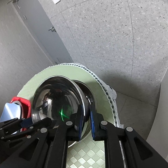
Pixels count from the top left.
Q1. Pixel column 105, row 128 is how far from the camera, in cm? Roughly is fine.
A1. Maybe 7 centimetres.

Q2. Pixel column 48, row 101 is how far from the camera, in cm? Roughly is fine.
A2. Maybe 17 centimetres.

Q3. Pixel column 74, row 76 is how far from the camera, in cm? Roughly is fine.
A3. Maybe 29 centimetres.

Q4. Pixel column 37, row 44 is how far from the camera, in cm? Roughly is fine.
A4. Maybe 141 centimetres.

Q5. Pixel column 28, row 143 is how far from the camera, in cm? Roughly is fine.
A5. Maybe 4 centimetres.

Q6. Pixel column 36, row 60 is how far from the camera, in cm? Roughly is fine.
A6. Maybe 155 centimetres.

